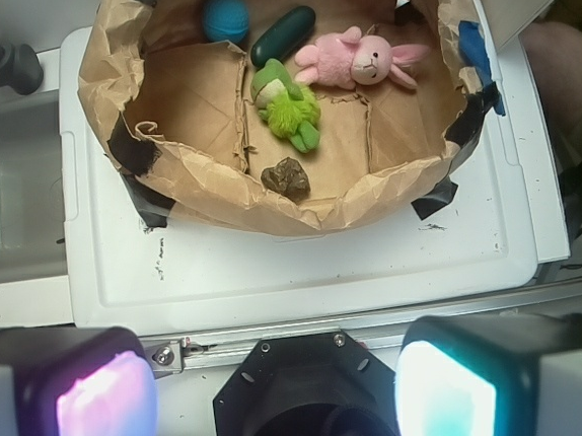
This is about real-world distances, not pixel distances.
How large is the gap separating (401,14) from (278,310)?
0.925ft

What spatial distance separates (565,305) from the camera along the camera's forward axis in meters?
0.30

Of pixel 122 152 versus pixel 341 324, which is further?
pixel 341 324

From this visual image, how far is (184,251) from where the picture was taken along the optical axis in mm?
278

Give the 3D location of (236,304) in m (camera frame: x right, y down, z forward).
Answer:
(-0.045, 0.073, 0.276)

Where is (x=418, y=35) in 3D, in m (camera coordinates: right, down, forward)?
(0.111, -0.158, 0.293)

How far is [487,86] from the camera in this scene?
0.18 metres

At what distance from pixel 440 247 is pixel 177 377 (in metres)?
0.25

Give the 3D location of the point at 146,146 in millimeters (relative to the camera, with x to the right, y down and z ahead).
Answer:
(-71, -36, 161)

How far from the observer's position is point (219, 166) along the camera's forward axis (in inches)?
6.42

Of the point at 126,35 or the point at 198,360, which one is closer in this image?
the point at 126,35

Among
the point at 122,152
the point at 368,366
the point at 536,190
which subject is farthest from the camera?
the point at 536,190

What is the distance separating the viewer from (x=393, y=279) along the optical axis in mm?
287

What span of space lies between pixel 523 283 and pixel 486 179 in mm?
97

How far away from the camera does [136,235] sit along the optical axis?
0.28 meters

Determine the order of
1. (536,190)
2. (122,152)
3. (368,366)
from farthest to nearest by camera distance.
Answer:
(536,190) → (368,366) → (122,152)

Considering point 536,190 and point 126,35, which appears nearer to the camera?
point 126,35

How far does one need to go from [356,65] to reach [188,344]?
0.26 metres

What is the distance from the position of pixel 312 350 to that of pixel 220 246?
4.44 inches

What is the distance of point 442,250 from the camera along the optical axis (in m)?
0.29

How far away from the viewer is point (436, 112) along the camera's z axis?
29.0 cm

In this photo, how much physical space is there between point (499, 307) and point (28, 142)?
0.47 metres

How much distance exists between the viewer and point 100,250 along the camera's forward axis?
27.4cm
